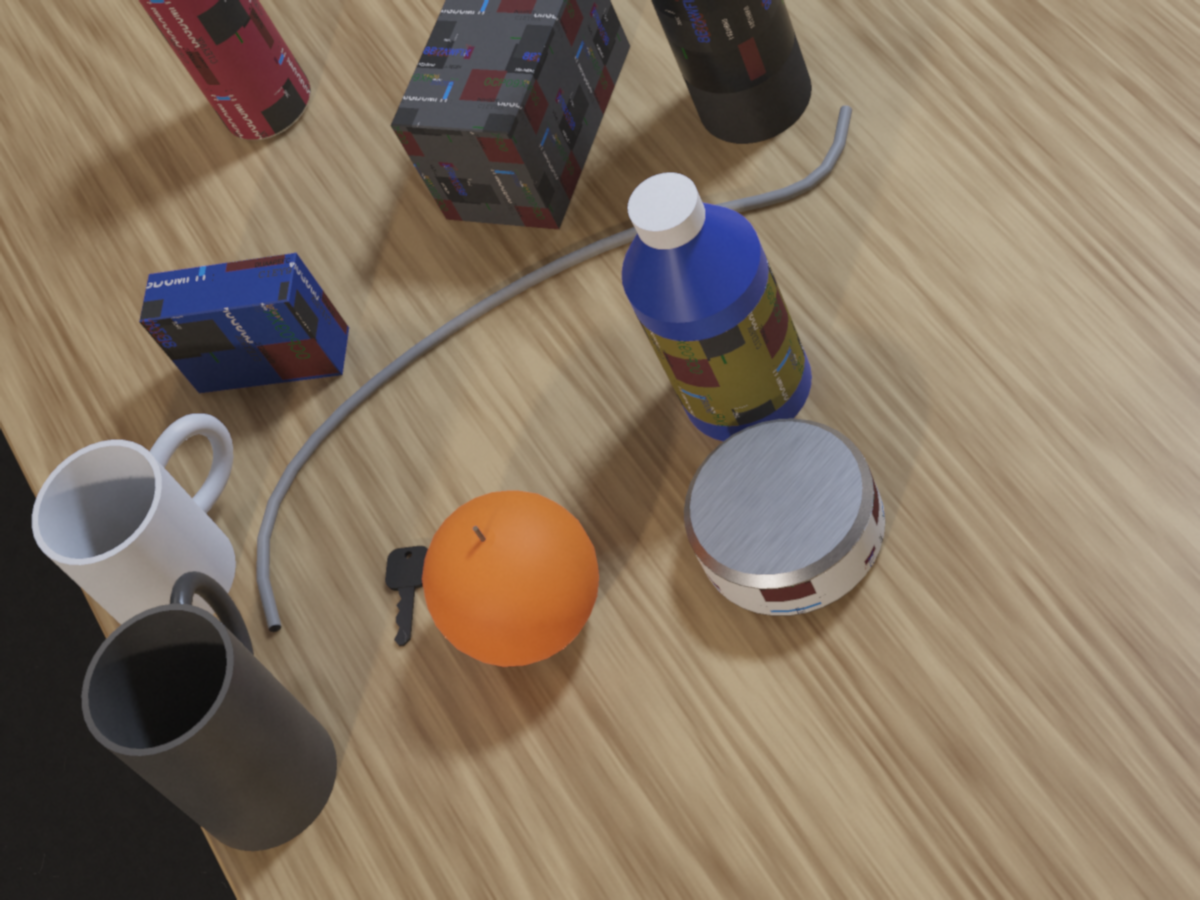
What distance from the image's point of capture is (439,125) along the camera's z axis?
42.09 inches

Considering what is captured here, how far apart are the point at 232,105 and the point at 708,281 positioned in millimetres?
375

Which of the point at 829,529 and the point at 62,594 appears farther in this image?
the point at 62,594

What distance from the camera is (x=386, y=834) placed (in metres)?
0.967

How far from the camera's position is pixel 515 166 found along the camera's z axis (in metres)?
1.077

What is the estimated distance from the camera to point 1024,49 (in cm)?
108.7

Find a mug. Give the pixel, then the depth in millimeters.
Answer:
(244, 740), 918 millimeters

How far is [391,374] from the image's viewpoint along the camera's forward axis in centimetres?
109.6

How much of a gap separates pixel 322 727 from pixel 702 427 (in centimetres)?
22.2

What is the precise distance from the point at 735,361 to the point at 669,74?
0.246 m

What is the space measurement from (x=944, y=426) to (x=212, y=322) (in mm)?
360

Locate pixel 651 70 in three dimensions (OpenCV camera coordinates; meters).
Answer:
(0.027, -0.200, 1.155)

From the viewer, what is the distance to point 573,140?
44.04 inches

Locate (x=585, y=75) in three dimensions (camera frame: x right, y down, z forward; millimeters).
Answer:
(-7, -192, 1122)

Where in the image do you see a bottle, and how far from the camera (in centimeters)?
(712,310), 93.2 centimeters

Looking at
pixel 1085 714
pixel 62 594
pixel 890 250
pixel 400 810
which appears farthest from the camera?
pixel 62 594

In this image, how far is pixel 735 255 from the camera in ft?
3.058

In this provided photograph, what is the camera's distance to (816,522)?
94.2 centimetres

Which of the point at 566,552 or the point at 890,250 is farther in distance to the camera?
the point at 890,250
